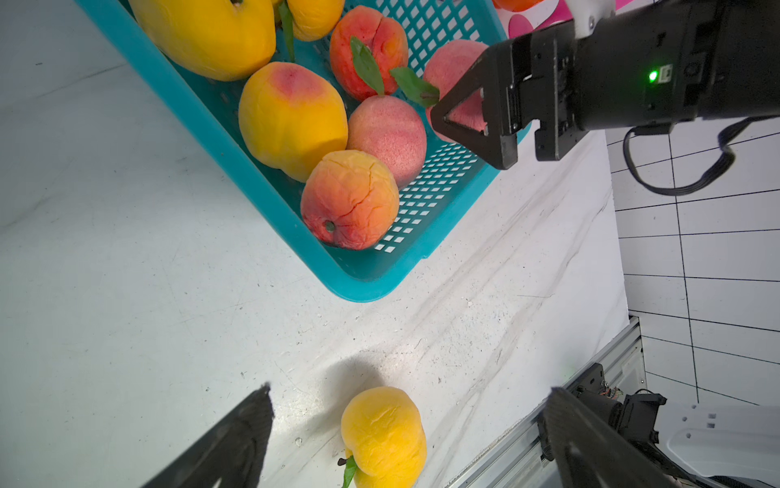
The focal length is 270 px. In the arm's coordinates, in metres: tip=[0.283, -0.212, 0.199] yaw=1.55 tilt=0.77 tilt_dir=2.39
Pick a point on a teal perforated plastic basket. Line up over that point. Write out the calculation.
Teal perforated plastic basket: pixel (361, 275)
Going straight down, the gripper lands at: (290, 317)
Offset right in the image ≈ 0.024 m
Offset up in the image ≈ 0.038 m
Image right, in the arm's axes = (cos(yaw), sin(yaw)) = (cos(1.55), sin(1.55)) = (0.021, 1.000)
Image up, in the arm's axes = (-sin(yaw), cos(yaw)) = (-1.000, 0.021)
Move = offset right × image right + offset up × image up = 0.024 × (0.021, 1.000) + 0.038 × (-1.000, 0.021) = (-0.037, 0.025) m
Target = tip + move = (0.283, -0.212) + (-0.037, 0.025) = (0.246, -0.187) m
Length of the move = √((-0.037)² + 0.025²) = 0.045 m
Lined up before moving (within 0.02 m)? 0.045 ≥ 0.02, so no
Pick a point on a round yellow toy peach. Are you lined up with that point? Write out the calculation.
Round yellow toy peach: pixel (291, 105)
Going straight down, the gripper lands at: (290, 317)
Offset right in the image ≈ -0.019 m
Offset up in the image ≈ 0.144 m
Image right, in the arm's axes = (cos(yaw), sin(yaw)) = (cos(1.55), sin(1.55)) = (0.021, 1.000)
Image up, in the arm's axes = (-sin(yaw), cos(yaw)) = (-1.000, 0.021)
Move = offset right × image right + offset up × image up = -0.019 × (0.021, 1.000) + 0.144 × (-1.000, 0.021) = (-0.144, -0.016) m
Target = tip + move = (0.283, -0.212) + (-0.144, -0.016) = (0.139, -0.228) m
Length of the move = √((-0.144)² + (-0.016)²) = 0.145 m
Lined up (within 0.02 m)? 0.145 ≥ 0.02, so no
